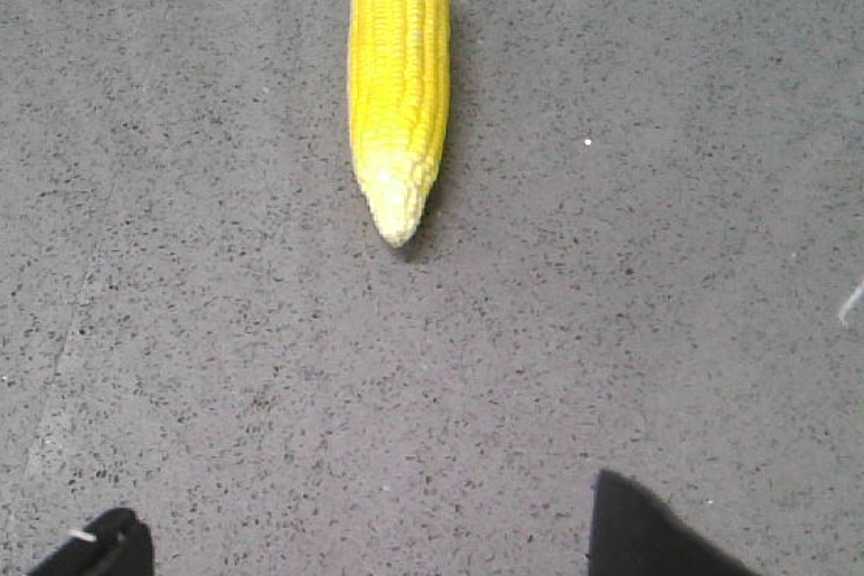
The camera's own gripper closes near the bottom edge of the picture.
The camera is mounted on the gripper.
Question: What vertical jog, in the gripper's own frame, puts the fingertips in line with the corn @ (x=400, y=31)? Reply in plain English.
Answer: The up/down move of the end effector in its own frame that lines it up with the corn @ (x=400, y=31) is 3 in up.

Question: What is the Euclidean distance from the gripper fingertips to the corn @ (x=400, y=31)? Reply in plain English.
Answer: The gap between the jaw tips and the corn is about 12 in.

